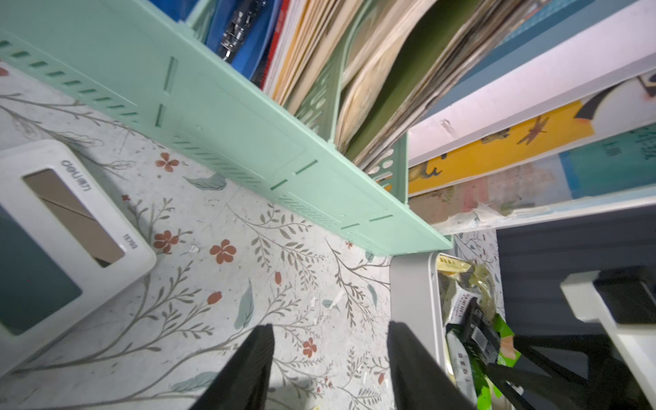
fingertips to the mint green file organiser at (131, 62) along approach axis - 6 centimeters.
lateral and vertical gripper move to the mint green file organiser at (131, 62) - Left: 9 centimeters, then up: 10 centimeters.
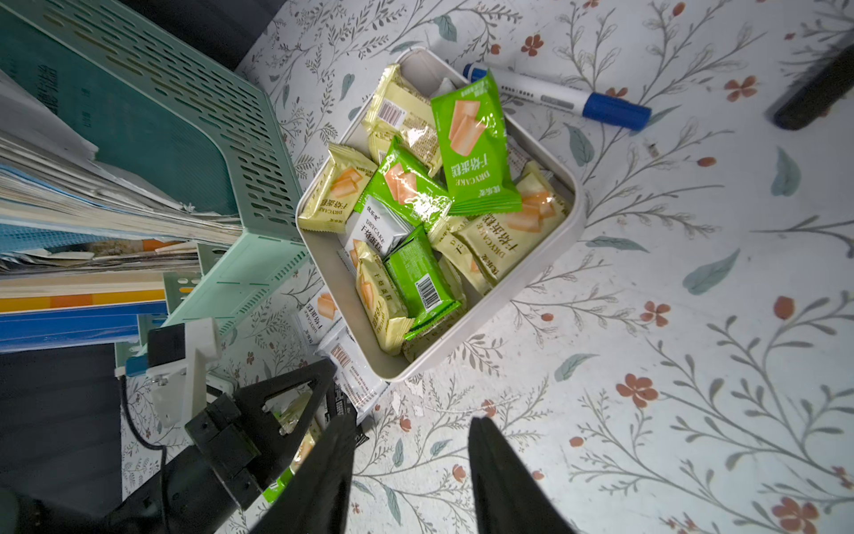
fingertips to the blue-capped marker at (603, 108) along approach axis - 16 centimeters.
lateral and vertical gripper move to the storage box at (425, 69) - Right: 1 centimeter, then up: 11 centimeters.
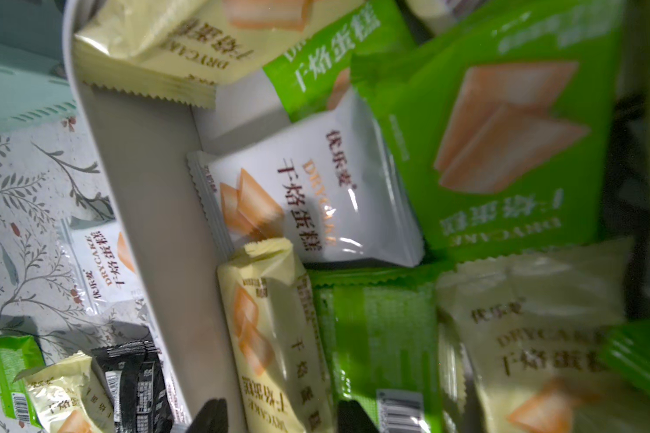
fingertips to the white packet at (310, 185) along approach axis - 3 centimeters.
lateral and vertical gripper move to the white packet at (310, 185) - Right: 1 centimeter, then up: 6 centimeters.
